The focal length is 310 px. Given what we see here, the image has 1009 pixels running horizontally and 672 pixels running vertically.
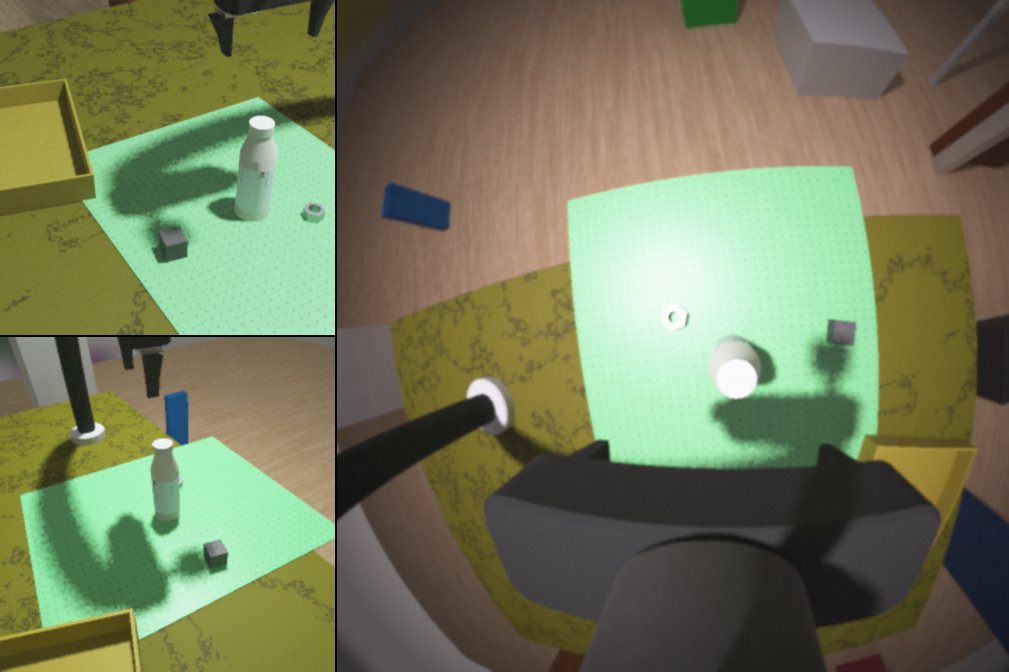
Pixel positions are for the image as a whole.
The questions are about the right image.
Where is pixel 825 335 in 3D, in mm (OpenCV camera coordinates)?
(186, -1, 350)

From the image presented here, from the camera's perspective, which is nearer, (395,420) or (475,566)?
(475,566)

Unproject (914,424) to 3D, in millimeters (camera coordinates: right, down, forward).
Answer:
(338, 128, 337)

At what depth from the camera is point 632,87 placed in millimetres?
1172

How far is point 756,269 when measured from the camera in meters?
0.36

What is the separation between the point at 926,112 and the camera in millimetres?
923

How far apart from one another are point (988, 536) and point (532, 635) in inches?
70.76

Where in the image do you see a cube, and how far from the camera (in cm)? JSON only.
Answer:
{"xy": [841, 332], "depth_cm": 32.1}

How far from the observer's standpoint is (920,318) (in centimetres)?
32.6

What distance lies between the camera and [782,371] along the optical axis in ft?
1.19

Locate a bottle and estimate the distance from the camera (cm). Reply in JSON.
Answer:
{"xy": [735, 370], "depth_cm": 23.3}

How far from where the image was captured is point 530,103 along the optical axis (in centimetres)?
126.6

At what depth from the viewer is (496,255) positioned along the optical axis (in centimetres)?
135.2

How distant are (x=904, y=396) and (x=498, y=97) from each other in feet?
7.43

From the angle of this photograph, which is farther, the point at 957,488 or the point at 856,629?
the point at 856,629

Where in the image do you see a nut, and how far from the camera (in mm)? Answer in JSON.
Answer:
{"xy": [668, 313], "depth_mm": 368}

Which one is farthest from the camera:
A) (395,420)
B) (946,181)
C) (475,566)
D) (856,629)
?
(395,420)

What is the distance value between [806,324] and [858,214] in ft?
0.53

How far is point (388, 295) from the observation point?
1.55 metres

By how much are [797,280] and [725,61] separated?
1.46m
